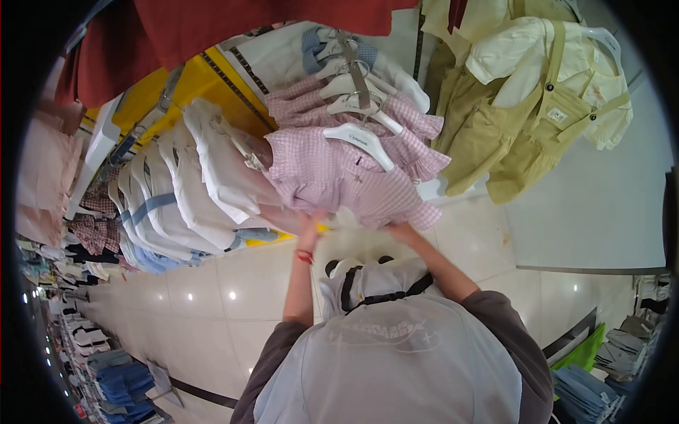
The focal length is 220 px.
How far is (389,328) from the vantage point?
25.9cm

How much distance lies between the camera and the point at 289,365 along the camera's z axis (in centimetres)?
21.2

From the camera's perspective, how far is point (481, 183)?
119.3cm

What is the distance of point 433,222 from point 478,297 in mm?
166

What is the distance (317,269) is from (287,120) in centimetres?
104.1

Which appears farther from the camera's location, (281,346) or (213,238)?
(213,238)

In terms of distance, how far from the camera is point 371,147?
340 millimetres

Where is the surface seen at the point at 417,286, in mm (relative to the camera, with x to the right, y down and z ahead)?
(138, 128, 399)

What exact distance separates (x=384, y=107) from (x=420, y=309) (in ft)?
1.260

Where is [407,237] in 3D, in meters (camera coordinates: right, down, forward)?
(0.130, 0.033, 0.457)

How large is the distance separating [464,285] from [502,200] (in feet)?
1.852

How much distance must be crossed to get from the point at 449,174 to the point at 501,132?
37.9 centimetres

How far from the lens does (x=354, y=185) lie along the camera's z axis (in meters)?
0.505

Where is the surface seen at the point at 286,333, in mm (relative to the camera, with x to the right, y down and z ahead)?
(-102, 190, 323)

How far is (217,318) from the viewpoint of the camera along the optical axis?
139.2 cm

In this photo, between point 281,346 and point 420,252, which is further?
point 420,252

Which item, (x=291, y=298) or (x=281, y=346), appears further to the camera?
(x=291, y=298)

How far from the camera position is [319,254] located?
129.8 cm

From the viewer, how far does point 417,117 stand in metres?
0.397

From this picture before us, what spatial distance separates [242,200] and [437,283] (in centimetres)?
45.6

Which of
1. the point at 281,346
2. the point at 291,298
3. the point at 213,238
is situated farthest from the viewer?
the point at 213,238

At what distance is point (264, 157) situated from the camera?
0.552 meters

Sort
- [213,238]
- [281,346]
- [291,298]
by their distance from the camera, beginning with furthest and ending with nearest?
[213,238], [291,298], [281,346]
